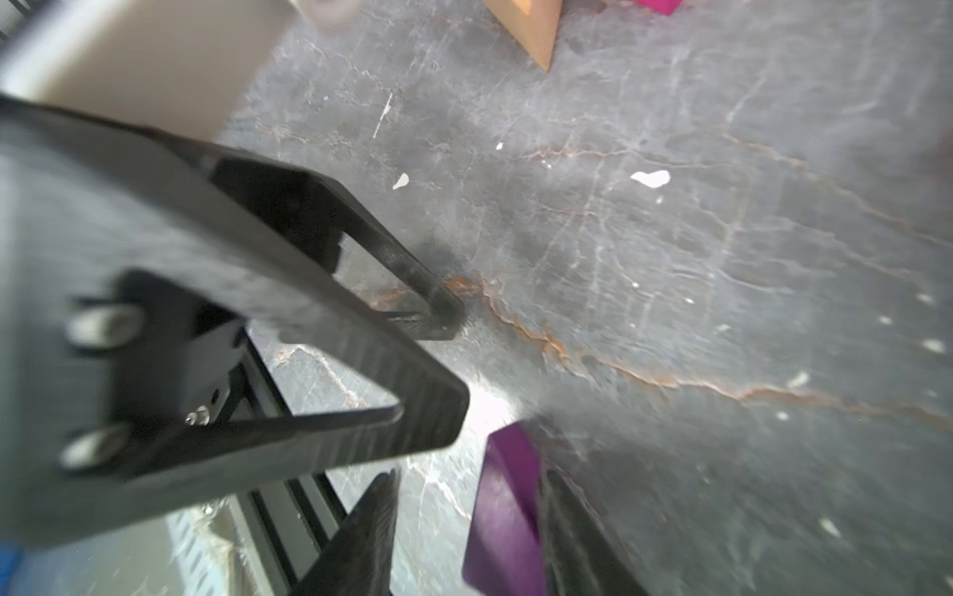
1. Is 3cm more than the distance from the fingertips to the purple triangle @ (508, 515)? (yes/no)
yes
